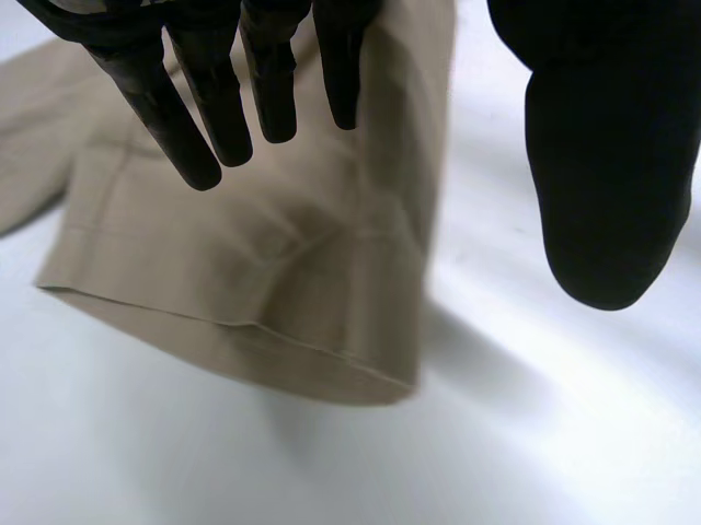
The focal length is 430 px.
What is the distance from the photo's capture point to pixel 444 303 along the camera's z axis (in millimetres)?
320

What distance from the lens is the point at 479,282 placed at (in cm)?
32.7

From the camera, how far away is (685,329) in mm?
302

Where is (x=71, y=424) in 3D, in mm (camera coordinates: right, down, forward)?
(-204, 116, 310)

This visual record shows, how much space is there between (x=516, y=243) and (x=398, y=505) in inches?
8.25

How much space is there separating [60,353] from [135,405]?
8.0cm

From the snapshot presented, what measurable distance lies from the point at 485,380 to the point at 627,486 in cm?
10.1

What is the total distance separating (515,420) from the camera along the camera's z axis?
0.282 meters

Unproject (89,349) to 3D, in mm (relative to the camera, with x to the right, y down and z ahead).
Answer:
(-206, 66, 335)

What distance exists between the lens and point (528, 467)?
270 mm

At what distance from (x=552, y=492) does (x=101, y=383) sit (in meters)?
0.323

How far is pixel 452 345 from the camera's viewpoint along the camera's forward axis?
306 mm

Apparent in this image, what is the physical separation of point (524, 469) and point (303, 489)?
14.1cm

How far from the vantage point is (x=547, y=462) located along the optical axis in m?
0.271

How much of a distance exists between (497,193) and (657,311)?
0.147 m

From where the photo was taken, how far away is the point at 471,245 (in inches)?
13.47

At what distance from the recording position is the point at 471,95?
0.414 metres

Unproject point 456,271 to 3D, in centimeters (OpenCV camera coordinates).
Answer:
(8.1, 0.4, 33.2)
